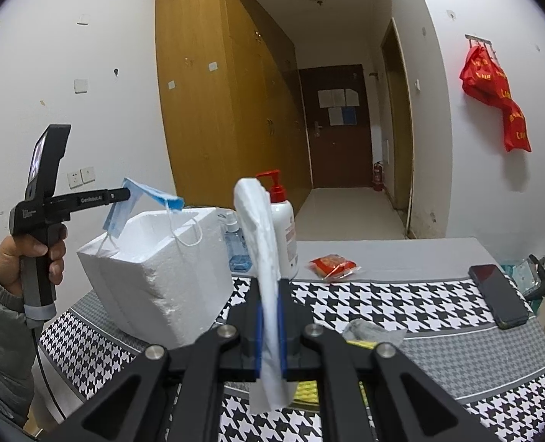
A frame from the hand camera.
Prompt: What's the distance to the red-pump soap bottle near [286, 224] from the camera position?
Response: 392 millimeters

Prompt: Please tell me the depth of the small blue bottle near [238, 247] as seen from the camera.
Response: 467 millimeters

Prompt: distance camera the folded white mask near [257, 224]
Response: 118 millimeters

Prompt: Could you estimate how far the houndstooth tablecloth near [403, 300] is from the camera?
Response: 319 millimeters

Prompt: depth check: the foam box near [161, 270] vs pixel [348, 162], which is farther
Response: pixel [348, 162]

Prompt: Tell me how far into the scene the red packet near [332, 264] sits, measured from the camera.
Response: 416 millimeters

